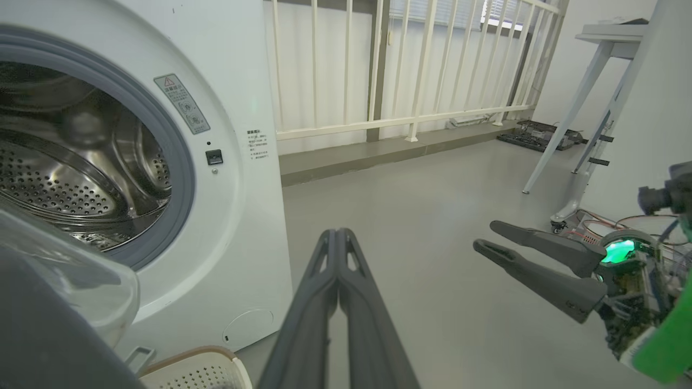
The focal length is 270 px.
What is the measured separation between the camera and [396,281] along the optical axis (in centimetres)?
78.9

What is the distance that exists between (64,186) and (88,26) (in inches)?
18.88

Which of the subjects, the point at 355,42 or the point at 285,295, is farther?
the point at 355,42

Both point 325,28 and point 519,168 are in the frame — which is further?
point 519,168

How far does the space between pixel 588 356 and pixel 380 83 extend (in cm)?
145.7

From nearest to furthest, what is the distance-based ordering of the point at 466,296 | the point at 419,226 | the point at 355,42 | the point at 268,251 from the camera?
the point at 268,251
the point at 466,296
the point at 419,226
the point at 355,42

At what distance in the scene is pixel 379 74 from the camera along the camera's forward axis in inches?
60.66

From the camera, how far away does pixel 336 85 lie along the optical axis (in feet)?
4.727

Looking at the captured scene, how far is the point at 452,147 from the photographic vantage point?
189.1cm

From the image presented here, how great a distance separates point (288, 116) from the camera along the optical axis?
1.373 m

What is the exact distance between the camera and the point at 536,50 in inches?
83.75

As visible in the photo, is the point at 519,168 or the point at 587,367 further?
the point at 519,168

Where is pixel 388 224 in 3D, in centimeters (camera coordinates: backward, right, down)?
(-106.4, 16.9, 14.0)

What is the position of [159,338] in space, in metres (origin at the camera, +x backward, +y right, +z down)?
(-0.445, -0.319, 0.255)

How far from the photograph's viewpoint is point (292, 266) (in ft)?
2.745

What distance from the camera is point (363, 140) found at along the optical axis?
72.32 inches

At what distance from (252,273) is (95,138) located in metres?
0.456

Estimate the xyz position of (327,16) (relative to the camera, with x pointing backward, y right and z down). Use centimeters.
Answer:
(-126.9, -8.9, -83.5)

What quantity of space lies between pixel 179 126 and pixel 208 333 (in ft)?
1.282

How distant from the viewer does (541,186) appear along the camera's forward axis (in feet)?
4.617

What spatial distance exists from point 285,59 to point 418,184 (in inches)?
35.27

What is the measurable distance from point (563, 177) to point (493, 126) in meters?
0.863

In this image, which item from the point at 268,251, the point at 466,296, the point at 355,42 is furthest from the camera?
the point at 355,42
